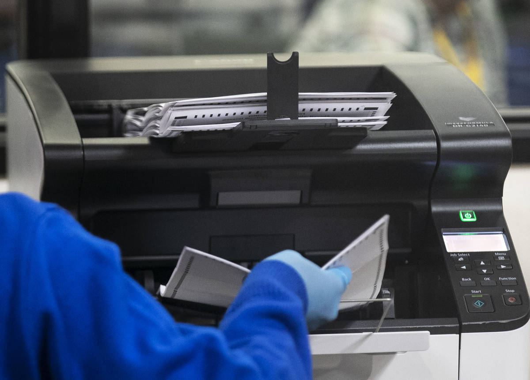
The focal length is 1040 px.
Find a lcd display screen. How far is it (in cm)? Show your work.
Location: (475, 242)
Endpoints: (443, 241), (507, 242)
Size in the image = sqrt((507 - 443)**2 + (242 - 241)**2) = 64 px
True size ~ 6.5 cm
Depth = focal length * true size / size in the image = 1040 * 6.5 / 64 = 105.6 cm
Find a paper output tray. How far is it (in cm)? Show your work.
Location: (272, 136)
Endpoints: (153, 140), (367, 132)
Size in the image = sqrt((367 - 153)**2 + (140 - 132)**2) = 214 px
True size ~ 20.7 cm
Depth = focal length * true size / size in the image = 1040 * 20.7 / 214 = 100.6 cm
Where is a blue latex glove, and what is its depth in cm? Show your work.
Location: (318, 287)
Endpoints: (290, 250), (336, 316)
Size in the image = sqrt((336 - 290)**2 + (316 - 250)**2) = 80 px
True size ~ 6.8 cm
Depth = focal length * true size / size in the image = 1040 * 6.8 / 80 = 88.4 cm
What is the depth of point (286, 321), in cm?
79.1
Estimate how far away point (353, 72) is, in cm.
127.2
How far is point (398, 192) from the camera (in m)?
1.091
